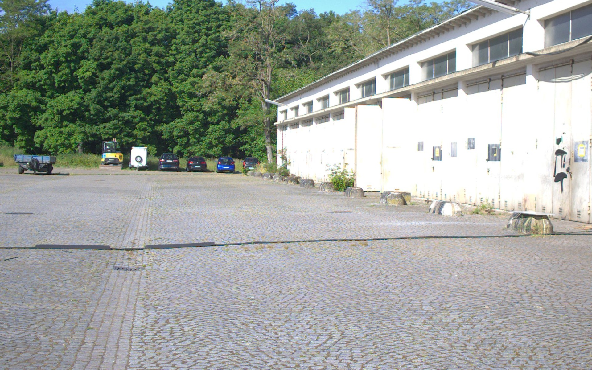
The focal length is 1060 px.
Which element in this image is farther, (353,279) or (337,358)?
(353,279)

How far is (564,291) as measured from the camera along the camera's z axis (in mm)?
11800

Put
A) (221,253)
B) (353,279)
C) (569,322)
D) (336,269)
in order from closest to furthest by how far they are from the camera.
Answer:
(569,322)
(353,279)
(336,269)
(221,253)

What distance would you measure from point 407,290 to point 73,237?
29.2ft

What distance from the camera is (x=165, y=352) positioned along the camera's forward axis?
8.34 meters

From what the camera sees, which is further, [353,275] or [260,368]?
[353,275]

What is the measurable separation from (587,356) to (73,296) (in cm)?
596

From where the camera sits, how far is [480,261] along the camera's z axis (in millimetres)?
15333

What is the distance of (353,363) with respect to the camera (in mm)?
7929

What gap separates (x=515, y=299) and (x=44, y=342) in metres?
5.13

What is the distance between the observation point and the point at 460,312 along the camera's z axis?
10.5 meters

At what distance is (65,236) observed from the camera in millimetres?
19515

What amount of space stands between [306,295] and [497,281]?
2.55 meters

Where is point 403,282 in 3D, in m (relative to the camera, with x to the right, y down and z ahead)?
(1.32, 1.23, 12.81)

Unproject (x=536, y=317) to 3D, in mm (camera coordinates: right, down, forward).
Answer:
(2297, 1279, 9986)

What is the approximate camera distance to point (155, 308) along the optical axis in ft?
35.6

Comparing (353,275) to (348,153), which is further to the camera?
(348,153)

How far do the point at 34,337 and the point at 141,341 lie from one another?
2.94 ft

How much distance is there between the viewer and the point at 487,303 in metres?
11.0

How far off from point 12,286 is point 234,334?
4.03 meters

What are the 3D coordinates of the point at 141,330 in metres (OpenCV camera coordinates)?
(-1.38, 1.34, 9.52)

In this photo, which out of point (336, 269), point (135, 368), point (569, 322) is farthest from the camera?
point (336, 269)

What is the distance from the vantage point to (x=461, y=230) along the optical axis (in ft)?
69.8
